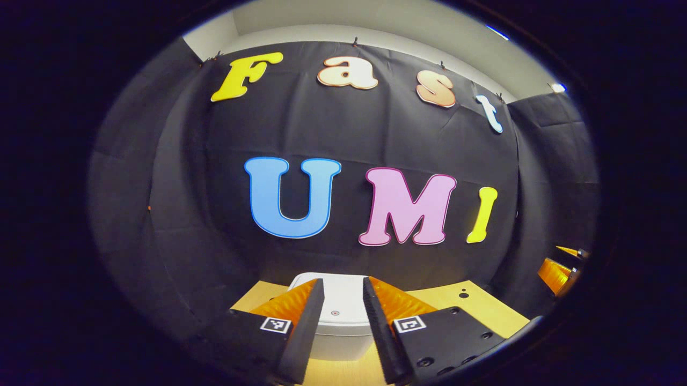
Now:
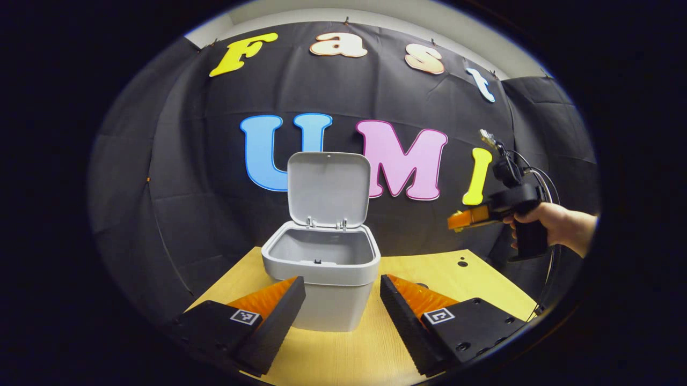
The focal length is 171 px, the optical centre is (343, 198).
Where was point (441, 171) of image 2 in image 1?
[448, 215]
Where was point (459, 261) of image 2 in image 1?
[460, 293]
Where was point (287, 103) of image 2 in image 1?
[294, 144]
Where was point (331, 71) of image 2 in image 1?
[340, 106]
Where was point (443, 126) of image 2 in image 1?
[452, 168]
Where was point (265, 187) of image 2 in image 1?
[272, 233]
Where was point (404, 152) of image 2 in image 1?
[413, 200]
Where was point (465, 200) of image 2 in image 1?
[469, 239]
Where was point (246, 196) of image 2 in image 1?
[251, 237]
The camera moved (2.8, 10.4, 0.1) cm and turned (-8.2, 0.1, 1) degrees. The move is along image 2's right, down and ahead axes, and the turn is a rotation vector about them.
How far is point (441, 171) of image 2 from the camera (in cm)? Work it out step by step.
In image 1: (448, 215)
Lens distortion: too large to triangulate
Estimated depth ~ 59.2 cm
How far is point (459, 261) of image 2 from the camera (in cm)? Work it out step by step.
In image 1: (460, 293)
Lens distortion: too large to triangulate
Estimated depth ~ 66.2 cm
